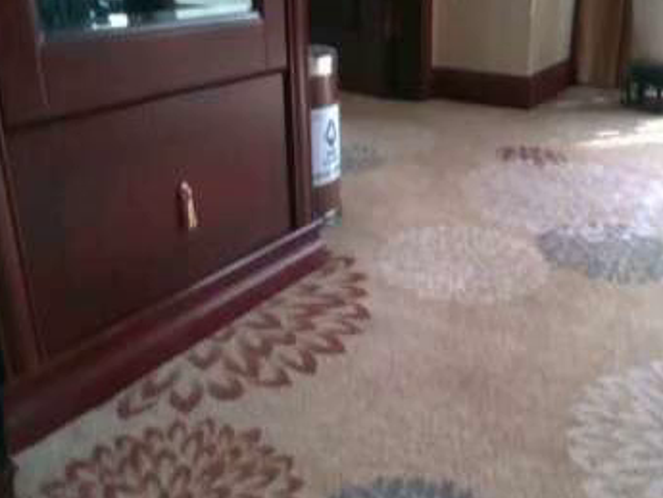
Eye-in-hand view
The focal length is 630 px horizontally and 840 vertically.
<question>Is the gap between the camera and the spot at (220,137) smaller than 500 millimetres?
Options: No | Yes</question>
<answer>No</answer>
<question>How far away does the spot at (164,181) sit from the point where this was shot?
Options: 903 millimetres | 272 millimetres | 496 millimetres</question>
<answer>903 millimetres</answer>
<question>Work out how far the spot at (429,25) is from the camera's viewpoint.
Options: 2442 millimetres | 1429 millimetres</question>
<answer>2442 millimetres</answer>
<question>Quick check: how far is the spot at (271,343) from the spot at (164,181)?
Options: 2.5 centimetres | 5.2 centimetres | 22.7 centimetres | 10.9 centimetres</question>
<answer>22.7 centimetres</answer>
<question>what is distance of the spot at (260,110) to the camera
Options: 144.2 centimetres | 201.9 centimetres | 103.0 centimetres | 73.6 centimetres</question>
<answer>103.0 centimetres</answer>
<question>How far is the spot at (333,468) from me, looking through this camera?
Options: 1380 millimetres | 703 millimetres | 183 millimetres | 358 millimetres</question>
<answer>703 millimetres</answer>
